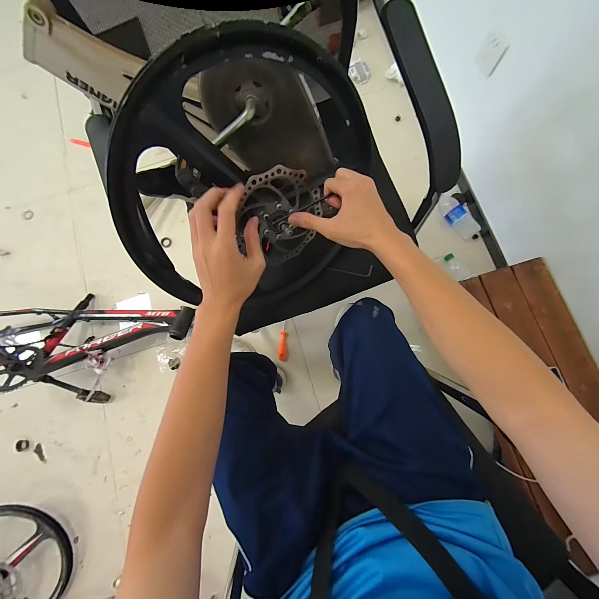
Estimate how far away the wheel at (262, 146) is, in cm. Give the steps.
Edge pixels: (255, 21), (257, 296)
Real size ~ 42.6 cm
Size in pixels = sqrt((257 - 255)**2 + (296 - 21)**2) = 275 px
Focal length ~ 260 px
Distance from the camera = focal length * real size / size in pixels = 260 * 42.6 / 275 = 40.3 cm
